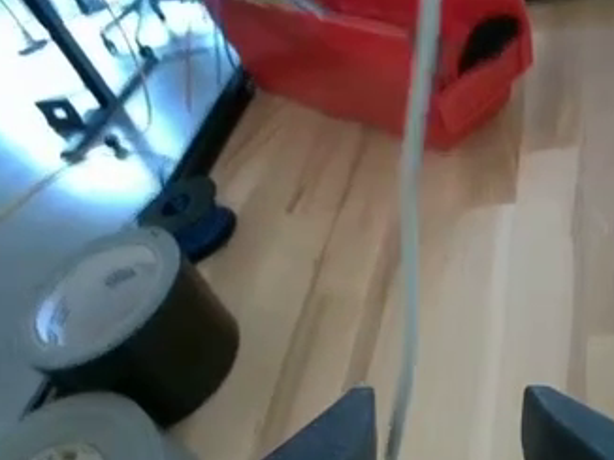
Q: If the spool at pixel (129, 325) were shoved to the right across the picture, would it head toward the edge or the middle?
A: The middle
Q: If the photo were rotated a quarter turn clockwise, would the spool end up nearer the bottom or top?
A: Top
